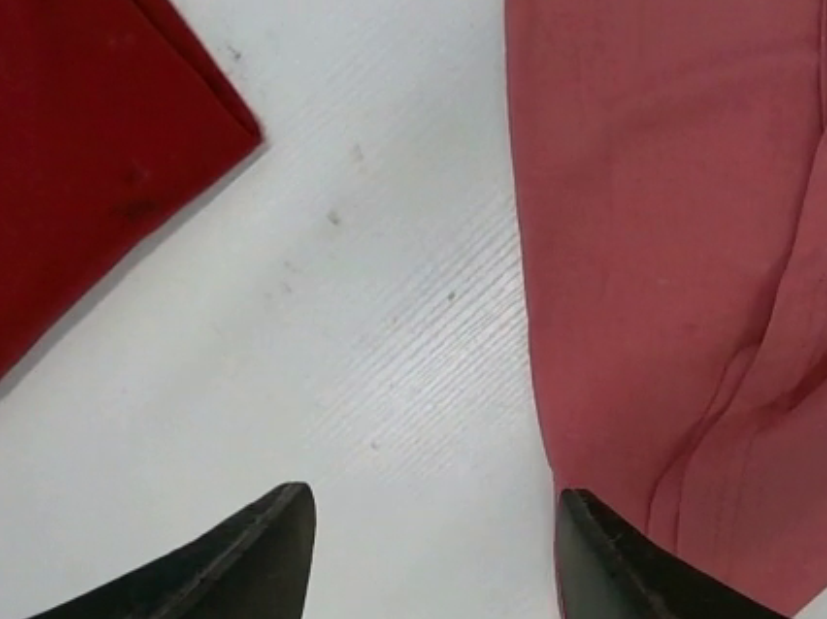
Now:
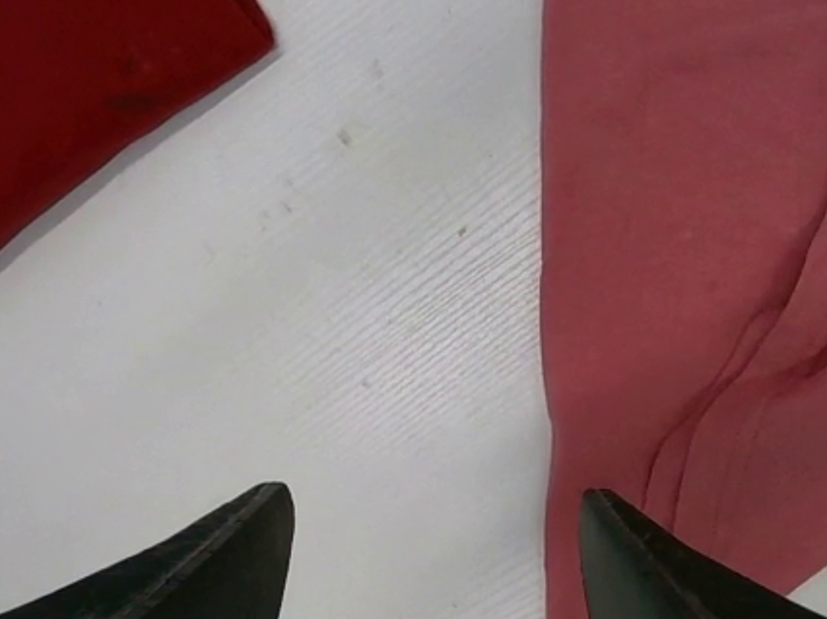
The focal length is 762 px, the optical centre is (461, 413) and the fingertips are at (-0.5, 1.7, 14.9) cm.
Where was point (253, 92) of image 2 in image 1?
[245, 184]
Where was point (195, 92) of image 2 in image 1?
[192, 191]
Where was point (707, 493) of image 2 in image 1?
[705, 524]
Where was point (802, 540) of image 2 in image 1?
[802, 563]
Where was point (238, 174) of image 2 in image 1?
[239, 261]
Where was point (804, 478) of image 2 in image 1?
[796, 505]
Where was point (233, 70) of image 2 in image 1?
[226, 168]
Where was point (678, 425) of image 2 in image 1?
[671, 464]
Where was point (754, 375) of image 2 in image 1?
[738, 411]
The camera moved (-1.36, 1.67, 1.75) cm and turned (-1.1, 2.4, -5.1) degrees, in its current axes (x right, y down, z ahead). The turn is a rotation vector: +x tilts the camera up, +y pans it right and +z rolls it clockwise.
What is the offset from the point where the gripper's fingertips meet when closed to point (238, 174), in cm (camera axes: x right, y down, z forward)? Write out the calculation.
Same point in image 1: (239, 261)
Lens distortion: small
Corrected for the turn = (239, 261) rotated by (1.1, -2.4, 5.1) degrees = (218, 223)
Parallax in y = 223 - 174 = 49 px
Pixels from centre = 223 - 413 = -190 px
Depth = (focal length × move down - pixels from centre × move ahead) / parallax = (762 × 1.67 - (-190) × 1.75) / 49 = (1272.54 - (-332.5)) / 49 = 1605.04 / 49 = 32.8 cm
Right of the camera = (x - centre x) × depth / focal length = (238 - 461) × 32.8 / 762 = -9.6 cm
Down from the camera = (y - centre y) × depth / focal length = (174 - 413) × 32.8 / 762 = -10.3 cm
From the fingertips = (right, down, depth) - fingertips = (-9.6, -10.3, 32.8) - (-0.5, 1.7, 14.9) = (-9.1, -12.0, 17.9) cm
Between the fingers? no
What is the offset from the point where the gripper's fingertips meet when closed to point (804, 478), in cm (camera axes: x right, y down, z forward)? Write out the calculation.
Same point in image 1: (796, 505)
Lens distortion: small
Corrected for the turn = (796, 505) rotated by (1.1, -2.4, 5.1) degrees = (749, 516)
Parallax in x = 749 - 804 = -55 px
Pixels from centre = 749 - 461 = 288 px
Depth = (focal length × move right - pixels from centre × move ahead) / parallax = (762 × (-1.36) - 288 × 1.75) / (-55) = (-1036.32 - 504) / (-55) = -1540.32 / (-55) = 28.0 cm
Right of the camera = (x - centre x) × depth / focal length = (804 - 461) × 28.0 / 762 = 12.6 cm
Down from the camera = (y - centre y) × depth / focal length = (478 - 413) × 28.0 / 762 = 2.4 cm
From the fingertips = (right, down, depth) - fingertips = (12.6, 2.4, 28.0) - (-0.5, 1.7, 14.9) = (13.1, 0.7, 13.1) cm
Between the fingers? no
